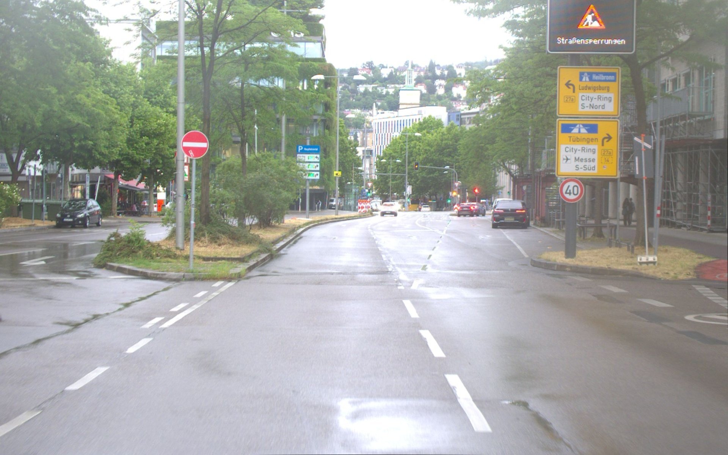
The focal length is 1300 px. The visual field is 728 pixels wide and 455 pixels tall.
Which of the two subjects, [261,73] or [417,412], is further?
[261,73]

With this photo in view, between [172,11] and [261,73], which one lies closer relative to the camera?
[172,11]

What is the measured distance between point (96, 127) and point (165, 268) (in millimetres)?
47255

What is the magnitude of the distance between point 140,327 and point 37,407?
652 cm

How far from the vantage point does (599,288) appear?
937 inches

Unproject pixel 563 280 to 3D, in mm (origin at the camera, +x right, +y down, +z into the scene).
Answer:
(4053, 1134, 26038)

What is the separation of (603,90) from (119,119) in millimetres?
49152

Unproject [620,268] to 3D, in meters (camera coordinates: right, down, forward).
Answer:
(5.59, 0.97, 28.08)

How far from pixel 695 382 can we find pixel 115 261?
21829 mm

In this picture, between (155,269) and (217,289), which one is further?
(155,269)

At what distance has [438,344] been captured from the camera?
14722 millimetres

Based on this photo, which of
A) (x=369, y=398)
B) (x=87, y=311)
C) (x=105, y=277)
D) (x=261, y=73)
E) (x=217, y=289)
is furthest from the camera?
(x=261, y=73)

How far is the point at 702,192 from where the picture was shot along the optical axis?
229 ft

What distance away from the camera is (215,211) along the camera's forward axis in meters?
38.8

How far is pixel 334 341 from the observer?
1482cm

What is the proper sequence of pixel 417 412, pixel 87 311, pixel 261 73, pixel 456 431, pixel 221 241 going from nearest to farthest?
pixel 456 431 → pixel 417 412 → pixel 87 311 → pixel 221 241 → pixel 261 73

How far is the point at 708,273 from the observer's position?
1081 inches

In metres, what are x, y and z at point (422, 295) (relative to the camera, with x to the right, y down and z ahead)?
(1.03, 1.22, 21.99)

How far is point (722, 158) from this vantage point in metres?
63.0

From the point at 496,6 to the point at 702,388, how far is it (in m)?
28.2

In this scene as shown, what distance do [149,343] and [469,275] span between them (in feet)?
44.8

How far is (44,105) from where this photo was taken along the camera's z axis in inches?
2762

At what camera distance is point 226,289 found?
78.4ft
